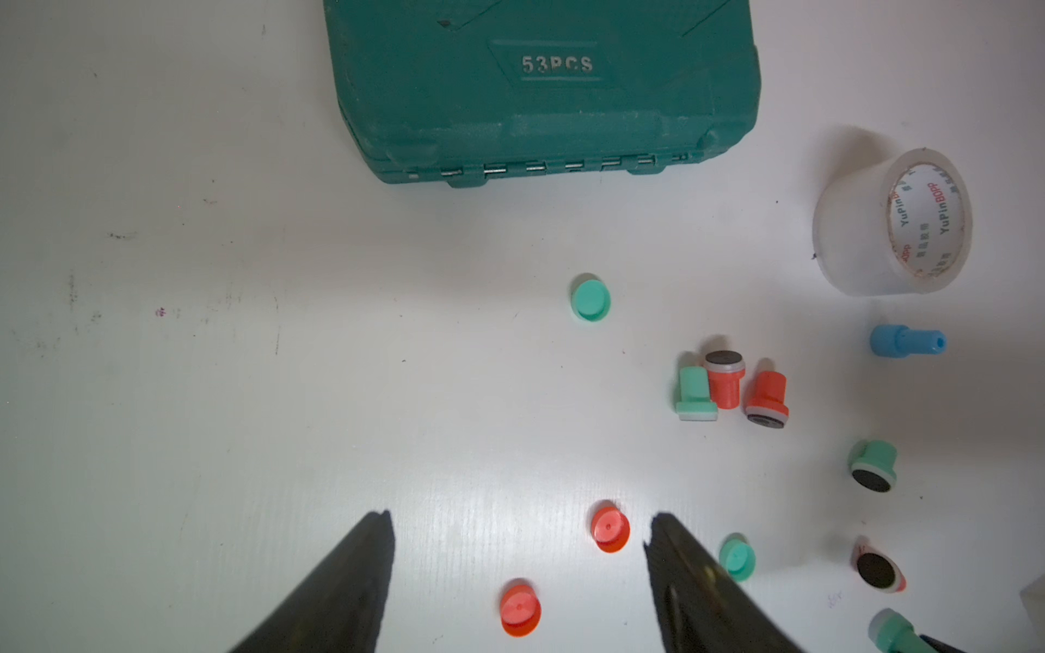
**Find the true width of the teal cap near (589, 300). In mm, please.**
The width across the teal cap near (589, 300) works out to 27 millimetres.

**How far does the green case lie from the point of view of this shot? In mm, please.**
The range from the camera to the green case is 183 millimetres.

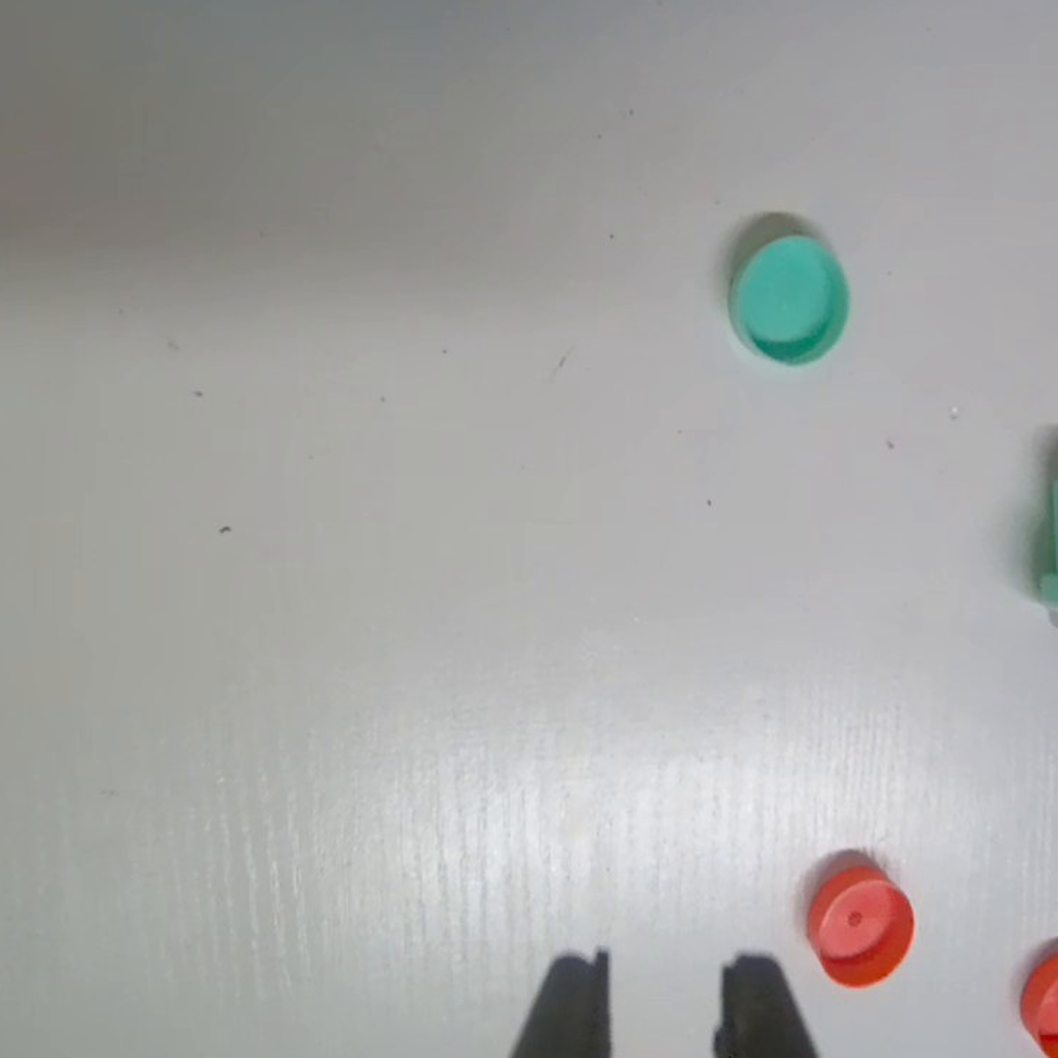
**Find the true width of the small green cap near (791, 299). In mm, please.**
The width across the small green cap near (791, 299) works out to 27 millimetres.

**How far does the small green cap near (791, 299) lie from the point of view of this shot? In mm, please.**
The range from the camera to the small green cap near (791, 299) is 218 millimetres.

